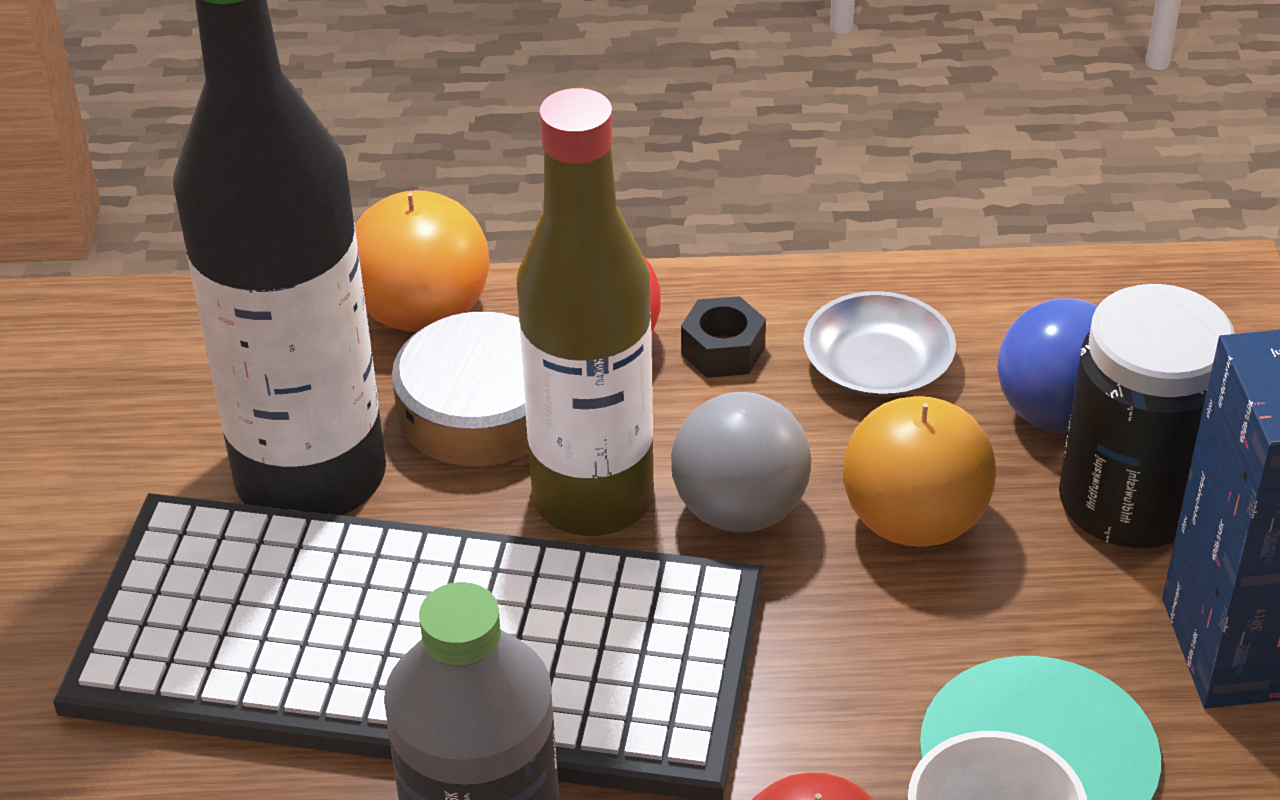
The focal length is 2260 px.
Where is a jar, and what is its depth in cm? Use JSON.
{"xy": [1138, 412], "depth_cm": 100.8}
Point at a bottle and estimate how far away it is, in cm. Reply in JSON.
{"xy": [470, 707], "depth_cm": 85.2}
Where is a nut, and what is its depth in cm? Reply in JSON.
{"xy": [725, 323], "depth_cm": 118.2}
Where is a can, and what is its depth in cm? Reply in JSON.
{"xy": [463, 390], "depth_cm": 111.0}
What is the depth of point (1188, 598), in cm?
101.0
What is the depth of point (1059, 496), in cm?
110.0
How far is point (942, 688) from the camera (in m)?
1.01
